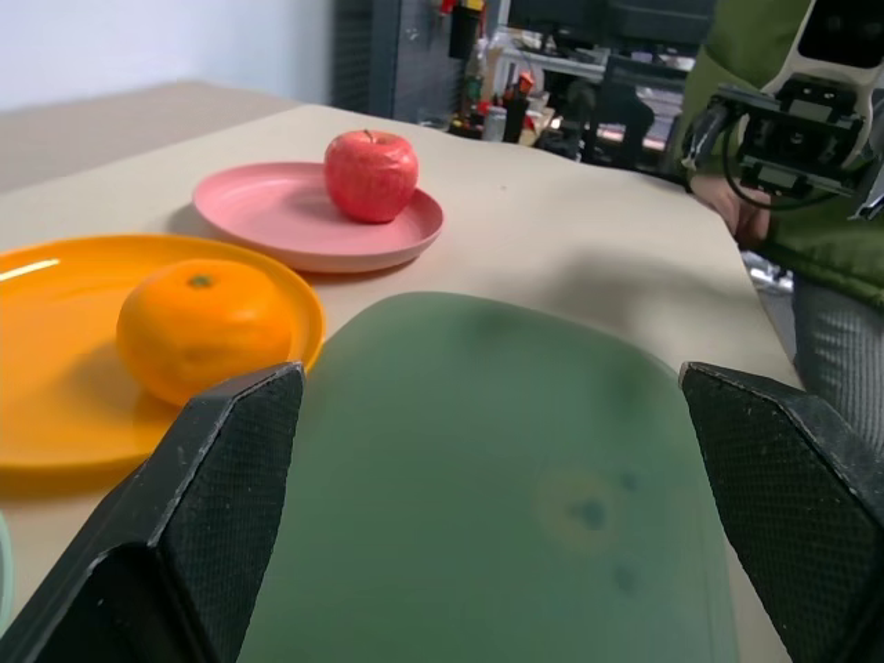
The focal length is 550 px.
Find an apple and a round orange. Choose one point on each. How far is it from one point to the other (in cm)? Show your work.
Apple: at (369, 169), depth: about 43.0 cm
Round orange: at (203, 323), depth: about 23.0 cm
Difference in the image plane: about 13.4 cm
Depth difference = 43.0 - 23.0 = 20.0 cm
Straight-line distance = sqrt(difference in the image plane^2 + depth difference^2) = sqrt(13.4^2 + 20.0^2) = 24.1 cm
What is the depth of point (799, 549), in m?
0.068
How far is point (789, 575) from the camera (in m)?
0.070
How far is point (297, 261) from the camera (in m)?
0.361
